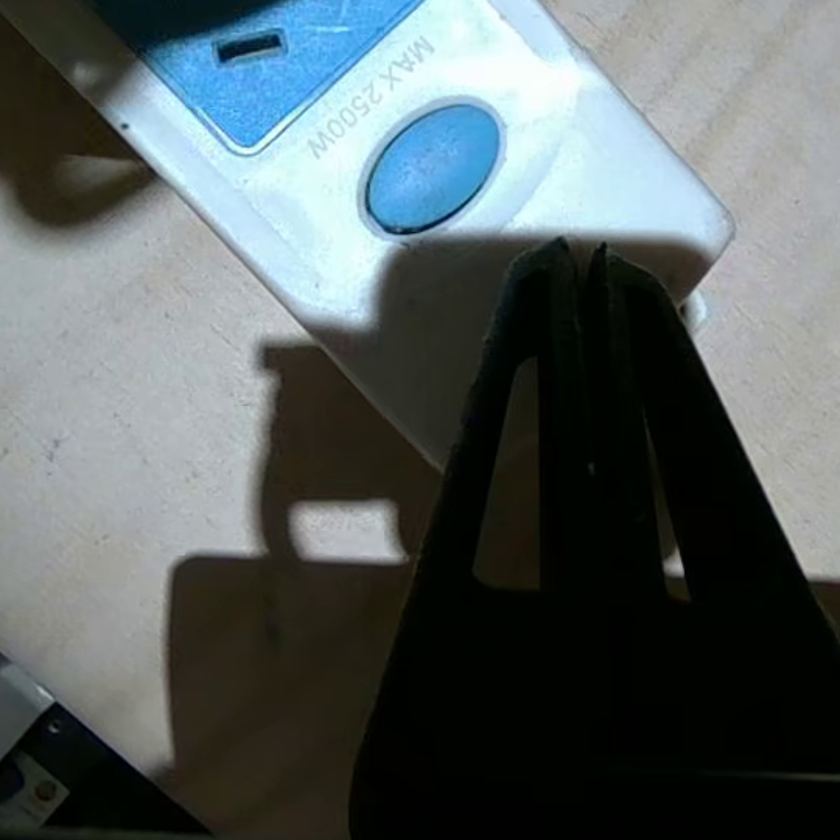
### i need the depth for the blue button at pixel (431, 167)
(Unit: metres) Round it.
0.14 m.

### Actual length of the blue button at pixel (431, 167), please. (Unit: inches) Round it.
About 1 in, I think.

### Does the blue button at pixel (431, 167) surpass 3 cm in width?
no

